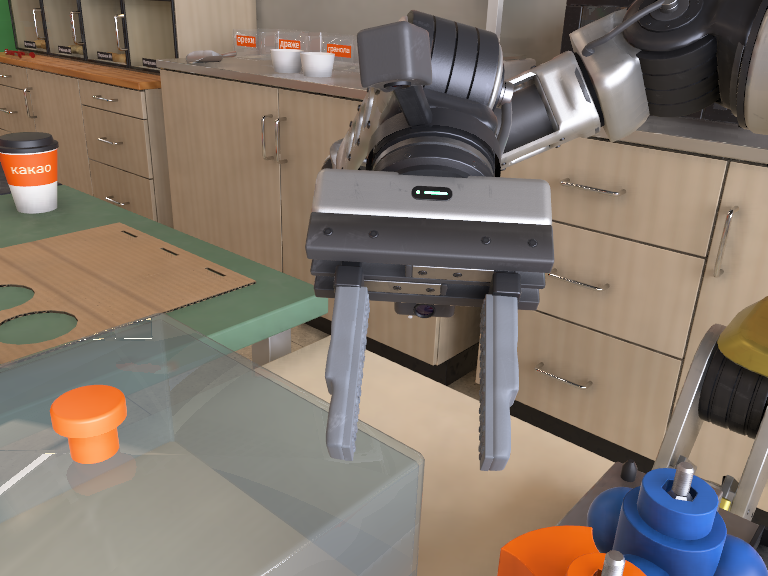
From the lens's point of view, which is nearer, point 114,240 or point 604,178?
point 114,240

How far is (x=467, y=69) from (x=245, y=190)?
7.309 ft

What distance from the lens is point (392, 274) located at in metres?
0.33

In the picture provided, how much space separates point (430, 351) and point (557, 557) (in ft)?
5.87

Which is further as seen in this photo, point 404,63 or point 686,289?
point 686,289

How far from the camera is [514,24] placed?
2.29 m

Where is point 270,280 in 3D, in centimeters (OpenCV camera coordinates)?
(-12.7, -0.8, 76.8)

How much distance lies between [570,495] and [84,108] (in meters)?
3.18

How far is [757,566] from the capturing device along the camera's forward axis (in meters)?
0.34

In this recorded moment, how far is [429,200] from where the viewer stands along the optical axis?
0.32 metres

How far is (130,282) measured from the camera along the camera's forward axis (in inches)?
29.19

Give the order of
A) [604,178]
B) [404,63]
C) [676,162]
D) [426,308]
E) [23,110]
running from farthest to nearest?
[23,110], [604,178], [676,162], [426,308], [404,63]

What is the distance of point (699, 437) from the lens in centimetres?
160.8

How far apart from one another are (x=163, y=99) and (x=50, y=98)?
1008 mm

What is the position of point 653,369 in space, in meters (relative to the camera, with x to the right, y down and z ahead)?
(0.642, 0.194, 1.638)

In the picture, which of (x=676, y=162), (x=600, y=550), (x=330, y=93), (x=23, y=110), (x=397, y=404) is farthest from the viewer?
(x=23, y=110)

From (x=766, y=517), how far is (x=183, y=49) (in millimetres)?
2645

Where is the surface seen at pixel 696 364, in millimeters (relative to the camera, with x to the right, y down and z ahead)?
(348, 85, 766)

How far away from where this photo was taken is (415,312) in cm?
35.9

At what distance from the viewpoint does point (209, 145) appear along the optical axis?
258.0 cm

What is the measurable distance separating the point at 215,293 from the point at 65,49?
333.3cm

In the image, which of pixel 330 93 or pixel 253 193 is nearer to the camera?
pixel 330 93

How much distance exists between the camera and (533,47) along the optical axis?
2.27 metres
